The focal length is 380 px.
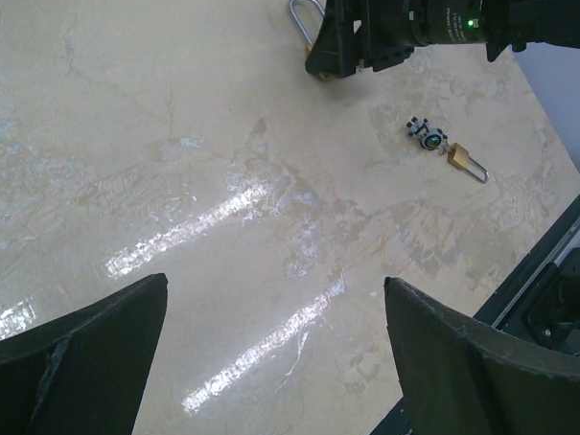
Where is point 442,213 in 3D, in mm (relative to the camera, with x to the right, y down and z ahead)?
(202, -6, 491)

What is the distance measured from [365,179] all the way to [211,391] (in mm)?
282

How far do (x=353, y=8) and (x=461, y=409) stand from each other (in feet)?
1.196

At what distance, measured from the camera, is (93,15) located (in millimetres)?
356

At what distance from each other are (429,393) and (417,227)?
0.389 m

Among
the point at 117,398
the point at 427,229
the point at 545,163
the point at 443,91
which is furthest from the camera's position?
the point at 545,163

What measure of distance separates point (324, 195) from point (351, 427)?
0.788ft

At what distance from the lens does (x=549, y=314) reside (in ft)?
1.685

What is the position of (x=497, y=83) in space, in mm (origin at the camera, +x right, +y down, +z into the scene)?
(346, -223, 616)

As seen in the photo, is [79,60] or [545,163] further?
[545,163]

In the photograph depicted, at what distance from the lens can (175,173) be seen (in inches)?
13.89

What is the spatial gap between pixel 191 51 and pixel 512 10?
0.292m

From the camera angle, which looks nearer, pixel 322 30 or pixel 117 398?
pixel 117 398

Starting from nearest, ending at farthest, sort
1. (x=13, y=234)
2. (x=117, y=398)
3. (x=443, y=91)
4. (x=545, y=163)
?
(x=117, y=398), (x=13, y=234), (x=443, y=91), (x=545, y=163)

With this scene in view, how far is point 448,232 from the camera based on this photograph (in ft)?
1.597

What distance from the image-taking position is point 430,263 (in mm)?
461

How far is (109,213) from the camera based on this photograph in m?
0.321

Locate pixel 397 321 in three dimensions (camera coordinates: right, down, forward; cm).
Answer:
(3.7, 3.6, 12.7)

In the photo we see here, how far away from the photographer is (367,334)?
1.308ft

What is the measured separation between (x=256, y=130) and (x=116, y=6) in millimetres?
180

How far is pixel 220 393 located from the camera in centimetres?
32.2

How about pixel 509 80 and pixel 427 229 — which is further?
pixel 509 80

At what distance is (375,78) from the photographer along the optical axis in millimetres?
496
